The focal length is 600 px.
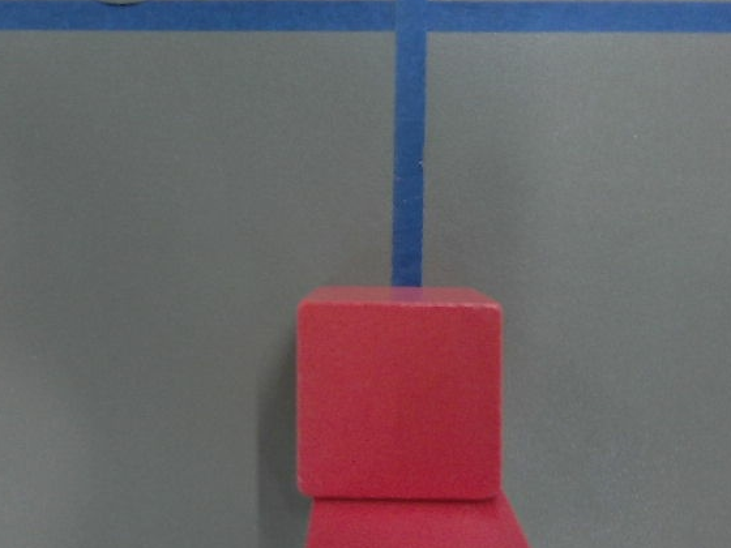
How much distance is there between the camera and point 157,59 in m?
0.196

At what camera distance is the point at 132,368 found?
0.201 m

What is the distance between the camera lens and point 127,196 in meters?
0.198

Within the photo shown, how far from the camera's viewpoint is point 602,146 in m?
0.195

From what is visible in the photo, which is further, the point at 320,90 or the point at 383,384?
the point at 320,90

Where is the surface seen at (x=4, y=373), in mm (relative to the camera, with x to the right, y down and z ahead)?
(-121, 34, 202)

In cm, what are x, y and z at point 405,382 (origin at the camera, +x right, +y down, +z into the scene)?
(1.0, 2.7, 15.2)

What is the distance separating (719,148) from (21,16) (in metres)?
0.233

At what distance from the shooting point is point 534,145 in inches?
7.69

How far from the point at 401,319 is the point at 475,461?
40mm

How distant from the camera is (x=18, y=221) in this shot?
0.653 ft

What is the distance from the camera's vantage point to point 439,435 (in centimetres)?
15.2

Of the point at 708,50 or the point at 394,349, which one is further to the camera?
the point at 708,50

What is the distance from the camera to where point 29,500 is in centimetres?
20.4

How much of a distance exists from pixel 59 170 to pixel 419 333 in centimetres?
13.4

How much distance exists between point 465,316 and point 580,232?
6.9cm

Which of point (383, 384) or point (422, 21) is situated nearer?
point (383, 384)

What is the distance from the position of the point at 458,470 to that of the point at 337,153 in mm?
104

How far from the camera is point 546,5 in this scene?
19.3cm

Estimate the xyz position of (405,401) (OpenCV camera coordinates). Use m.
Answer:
(0.010, 0.032, 0.152)

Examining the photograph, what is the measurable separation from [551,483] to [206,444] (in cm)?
11.5
